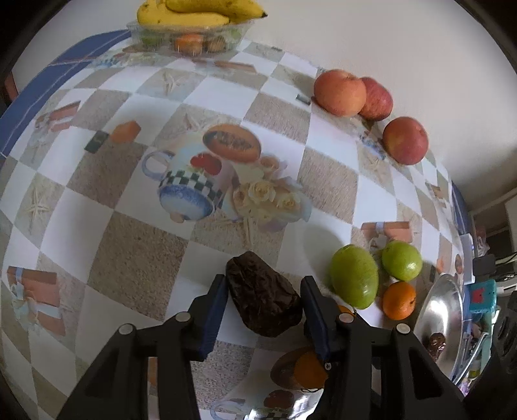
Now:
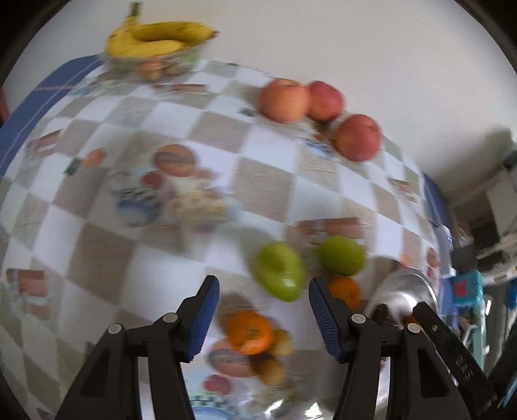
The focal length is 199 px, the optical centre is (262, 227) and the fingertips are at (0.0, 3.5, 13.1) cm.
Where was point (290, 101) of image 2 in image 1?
[351, 94]
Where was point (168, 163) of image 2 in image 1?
[226, 145]
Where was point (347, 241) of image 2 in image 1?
[407, 247]
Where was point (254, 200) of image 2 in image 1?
[321, 196]
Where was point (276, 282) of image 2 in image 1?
[355, 289]
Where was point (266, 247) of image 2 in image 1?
[340, 250]
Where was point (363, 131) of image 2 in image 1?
[414, 135]
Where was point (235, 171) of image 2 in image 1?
[301, 163]
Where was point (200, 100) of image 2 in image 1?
[251, 80]
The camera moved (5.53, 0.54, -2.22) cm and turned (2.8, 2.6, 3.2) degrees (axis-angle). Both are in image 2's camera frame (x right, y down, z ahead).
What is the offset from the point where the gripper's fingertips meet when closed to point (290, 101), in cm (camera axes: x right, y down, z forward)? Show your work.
In image 1: (351, 94)
Lens distortion: too large to triangulate
Depth by eye ≈ 22.5 cm
Right of the camera ≈ 3.9 cm
Down from the camera ≈ -16.8 cm
Offset = (right, down, depth) − fingertips = (3.9, -16.8, 22.5) − (0.0, 3.5, 13.1) = (3.9, -20.3, 9.4) cm
Between the fingers? no
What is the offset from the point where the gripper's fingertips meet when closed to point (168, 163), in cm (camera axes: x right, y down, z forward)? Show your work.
In image 1: (226, 145)
Lens distortion: too large to triangulate
Depth by eye ≈ 18.8 cm
Right of the camera ≈ -10.0 cm
Down from the camera ≈ -6.8 cm
Offset = (right, down, depth) − fingertips = (-10.0, -6.8, 18.8) − (0.0, 3.5, 13.1) = (-10.0, -10.3, 5.7) cm
Between the fingers? no
